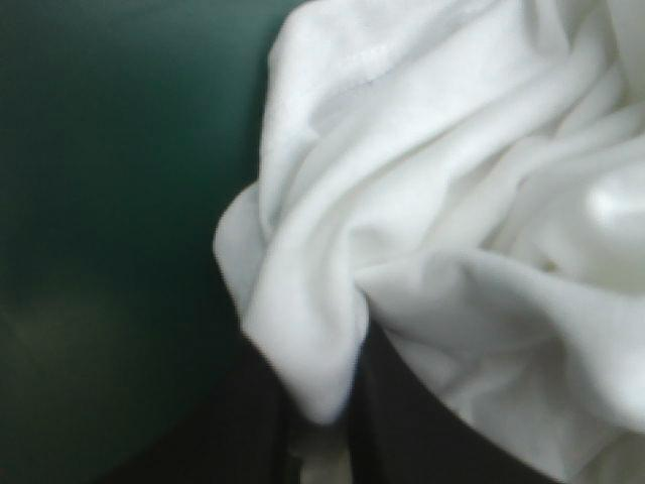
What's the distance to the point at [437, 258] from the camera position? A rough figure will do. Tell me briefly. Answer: The distance between the lens and the point at [437, 258] is 10 centimeters.
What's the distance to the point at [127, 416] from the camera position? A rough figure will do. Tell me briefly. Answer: The distance between the lens and the point at [127, 416] is 12 centimeters.
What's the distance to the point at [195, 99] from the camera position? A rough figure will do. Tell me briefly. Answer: The distance between the lens and the point at [195, 99] is 10 centimeters.
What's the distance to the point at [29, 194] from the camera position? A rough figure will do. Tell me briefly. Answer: The distance between the lens and the point at [29, 194] is 10 centimeters.
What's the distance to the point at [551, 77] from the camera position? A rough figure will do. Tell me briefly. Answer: The distance between the lens and the point at [551, 77] is 11 centimeters.
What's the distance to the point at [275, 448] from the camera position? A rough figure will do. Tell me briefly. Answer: The distance between the lens and the point at [275, 448] is 8 centimeters.
